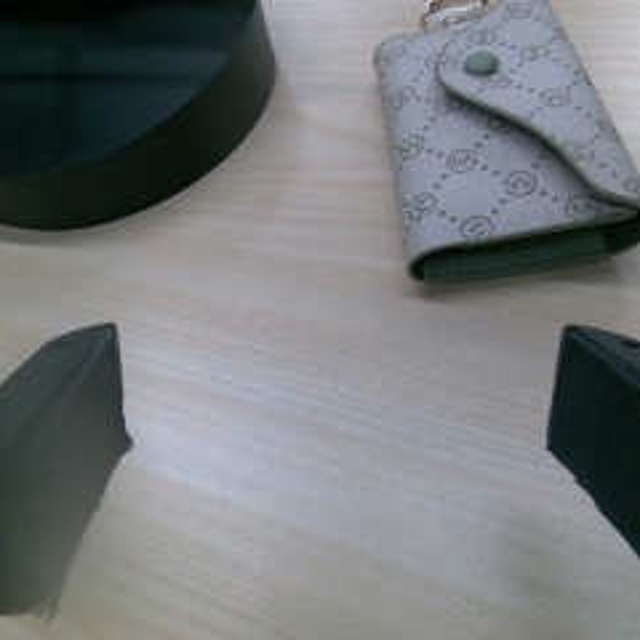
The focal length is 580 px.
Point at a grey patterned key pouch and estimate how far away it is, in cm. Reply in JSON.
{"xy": [518, 182], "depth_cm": 16.1}
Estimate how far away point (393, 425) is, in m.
0.15
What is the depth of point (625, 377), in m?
0.08
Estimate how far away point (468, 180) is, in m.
0.17
